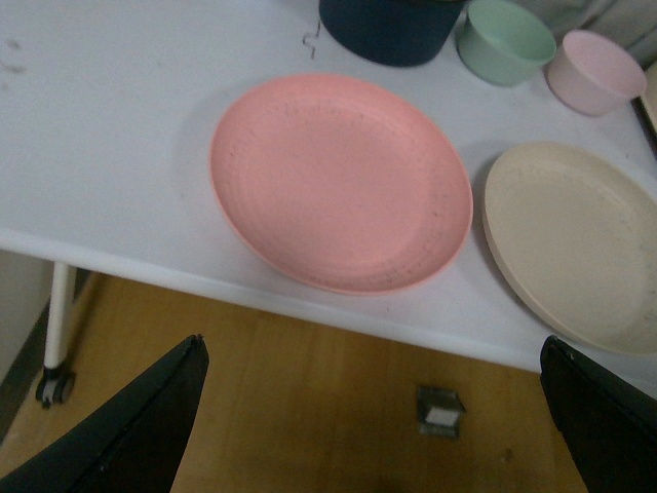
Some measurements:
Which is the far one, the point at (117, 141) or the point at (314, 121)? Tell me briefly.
Looks like the point at (314, 121).
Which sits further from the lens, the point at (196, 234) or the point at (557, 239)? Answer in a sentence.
The point at (557, 239) is more distant.
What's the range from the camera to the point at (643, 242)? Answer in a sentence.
It's about 415mm away.
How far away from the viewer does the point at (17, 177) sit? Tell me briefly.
Maybe 295mm.
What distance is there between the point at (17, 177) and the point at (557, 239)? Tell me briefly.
Roughly 457mm.
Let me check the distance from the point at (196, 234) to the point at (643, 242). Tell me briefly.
About 435mm, straight-line.
